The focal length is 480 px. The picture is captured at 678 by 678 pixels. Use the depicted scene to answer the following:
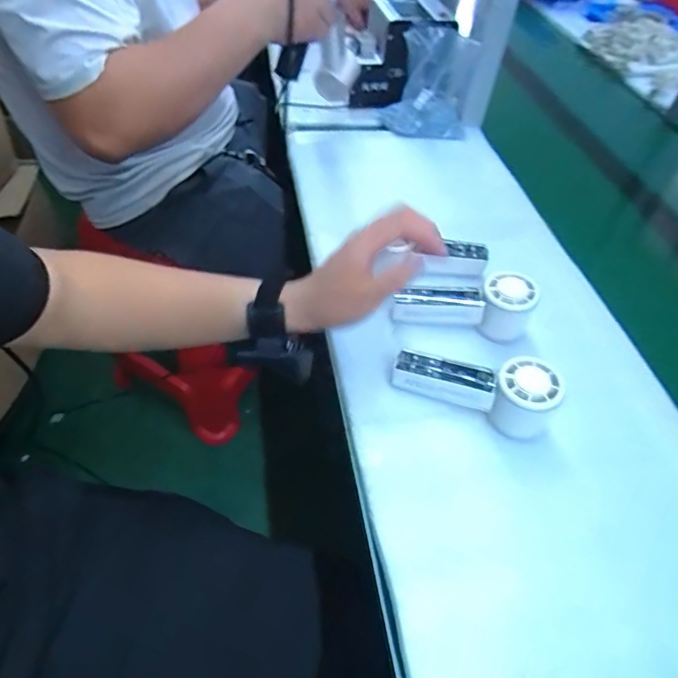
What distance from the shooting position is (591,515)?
1.386 ft

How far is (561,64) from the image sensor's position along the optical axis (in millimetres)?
1176

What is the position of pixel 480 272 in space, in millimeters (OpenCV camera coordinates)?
(169, -79, 579)

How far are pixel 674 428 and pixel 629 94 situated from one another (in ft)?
2.703

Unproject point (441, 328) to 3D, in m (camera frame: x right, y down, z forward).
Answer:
(0.114, -0.012, 0.541)

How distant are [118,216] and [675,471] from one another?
81.3cm

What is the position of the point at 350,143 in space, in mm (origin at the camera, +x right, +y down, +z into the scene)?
(19, -320, 794)

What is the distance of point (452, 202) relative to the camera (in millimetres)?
725

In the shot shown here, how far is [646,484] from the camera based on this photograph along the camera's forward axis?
43.6cm

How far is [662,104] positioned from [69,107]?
1016mm

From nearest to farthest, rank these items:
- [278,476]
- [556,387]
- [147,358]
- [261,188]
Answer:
1. [556,387]
2. [261,188]
3. [147,358]
4. [278,476]

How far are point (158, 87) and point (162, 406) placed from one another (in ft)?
2.777

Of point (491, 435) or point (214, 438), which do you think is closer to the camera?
point (491, 435)

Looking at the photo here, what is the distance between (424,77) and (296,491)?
3.101ft

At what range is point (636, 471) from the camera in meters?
0.445

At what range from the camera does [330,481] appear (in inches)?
47.66

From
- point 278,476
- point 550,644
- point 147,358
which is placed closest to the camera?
point 550,644

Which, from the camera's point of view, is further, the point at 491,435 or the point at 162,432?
the point at 162,432

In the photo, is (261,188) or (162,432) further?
(162,432)

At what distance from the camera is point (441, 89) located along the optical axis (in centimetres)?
81.3

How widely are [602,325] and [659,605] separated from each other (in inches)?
11.45

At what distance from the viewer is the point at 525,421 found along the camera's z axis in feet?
1.493

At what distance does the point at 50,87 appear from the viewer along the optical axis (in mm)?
547
